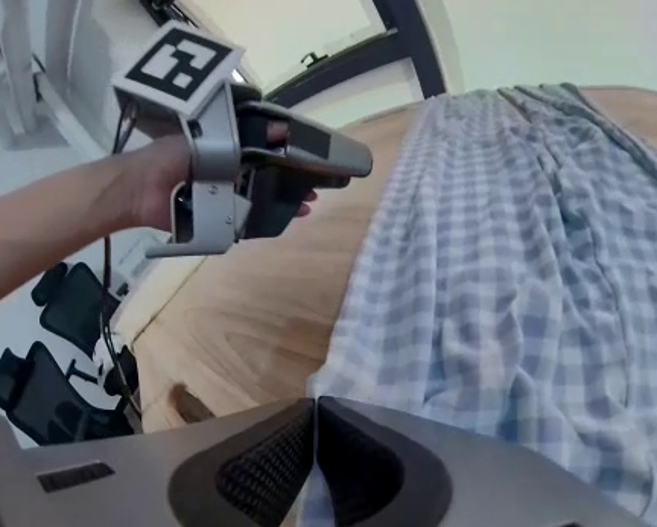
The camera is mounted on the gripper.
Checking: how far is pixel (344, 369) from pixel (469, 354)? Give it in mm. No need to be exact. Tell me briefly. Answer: Looks like 76 millimeters.
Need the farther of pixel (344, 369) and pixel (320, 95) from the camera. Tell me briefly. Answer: I'd go with pixel (320, 95).
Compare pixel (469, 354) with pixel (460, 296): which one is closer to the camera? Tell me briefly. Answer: That's pixel (469, 354).
